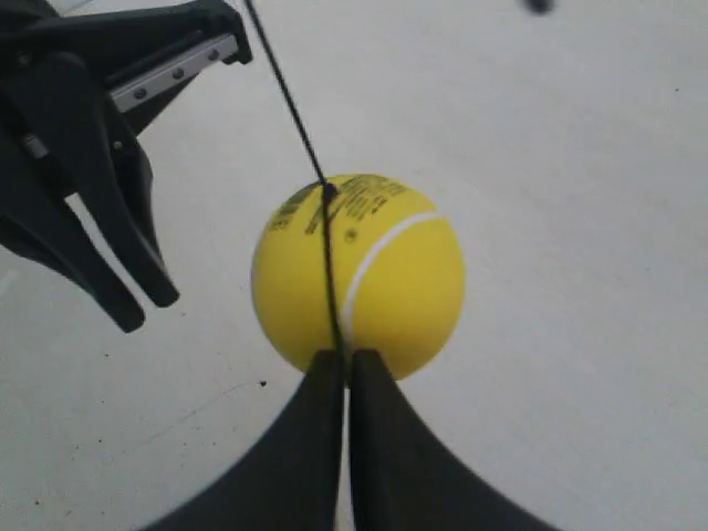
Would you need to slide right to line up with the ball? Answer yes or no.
yes
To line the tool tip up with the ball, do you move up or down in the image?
up
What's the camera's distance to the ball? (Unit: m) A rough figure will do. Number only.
0.12
